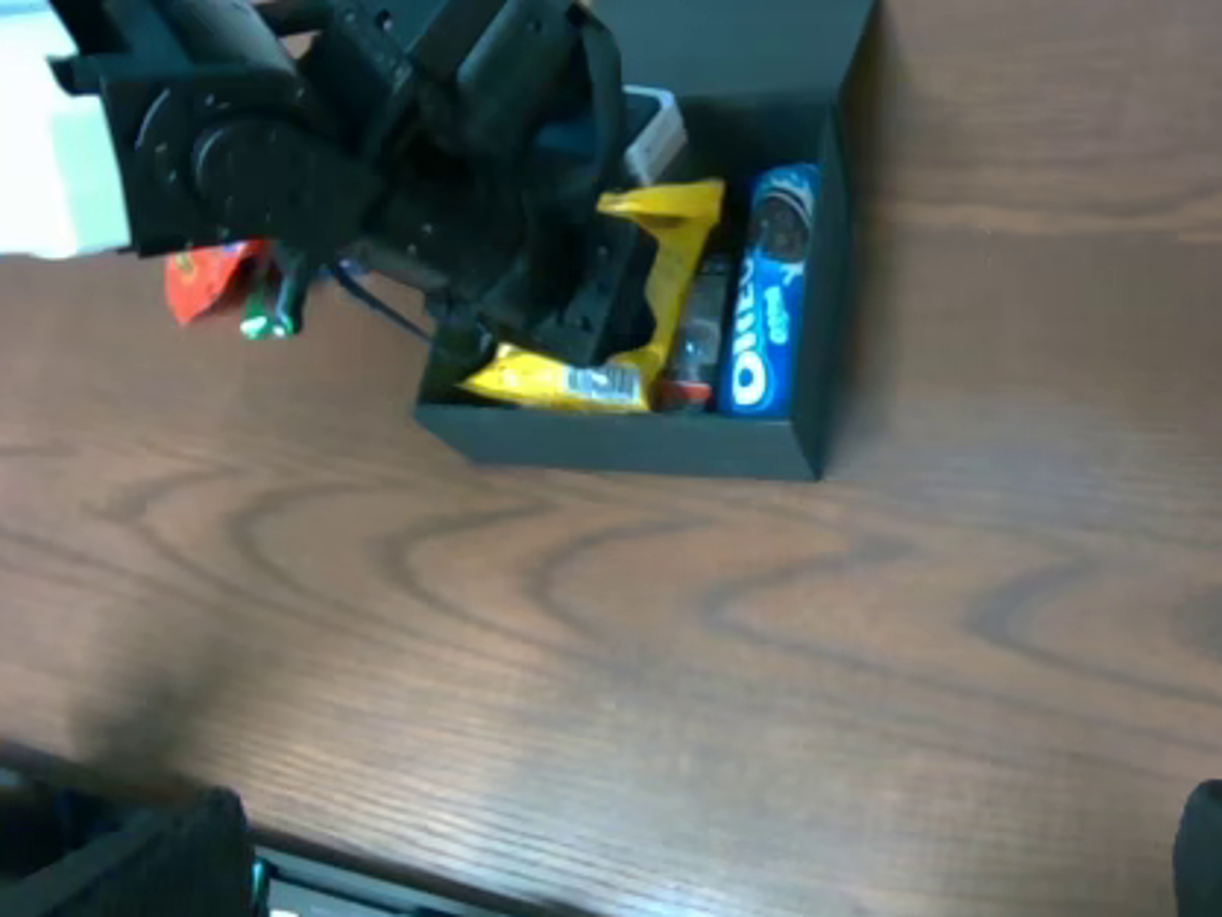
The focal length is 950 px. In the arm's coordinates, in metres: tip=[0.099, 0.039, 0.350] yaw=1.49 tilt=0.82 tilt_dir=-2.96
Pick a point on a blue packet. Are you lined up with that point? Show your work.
Blue packet: pixel (772, 291)
Spot straight below the gripper: (923, 868)
Gap right in the picture ≈ -0.052 m
Gap up in the picture ≈ 0.272 m
Picture right, in the arm's axes = (cos(yaw), sin(yaw)) = (cos(1.49), sin(1.49)) = (0.081, 0.997)
Picture up, in the arm's axes = (-sin(yaw), cos(yaw)) = (-0.997, 0.081)
Move = gap right × picture right + gap up × picture up = -0.052 × (0.081, 0.997) + 0.272 × (-0.997, 0.081) = (-0.275, -0.030) m
Goal = tip + move = (0.099, 0.039) + (-0.275, -0.030) = (-0.176, 0.009) m
Distance to move = √((-0.275)² + (-0.030)²) = 0.277 m
Lined up (within 0.02 m)? 0.277 ≥ 0.02, so no
